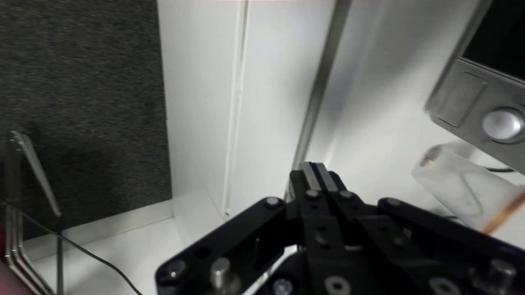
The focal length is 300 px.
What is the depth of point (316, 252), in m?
0.085
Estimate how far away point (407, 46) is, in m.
0.311
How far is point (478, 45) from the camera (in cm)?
31.4
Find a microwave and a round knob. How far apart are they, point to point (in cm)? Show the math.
Microwave: pixel (476, 101), depth ≈ 32.8 cm
Round knob: pixel (502, 123), depth ≈ 30.5 cm
Offset across the image ≈ 2.7 cm
Depth offset = 32.8 - 30.5 = 2.3 cm
Total distance = √(offset across the image² + depth offset²) = √(2.7² + 2.3²) = 3.5 cm
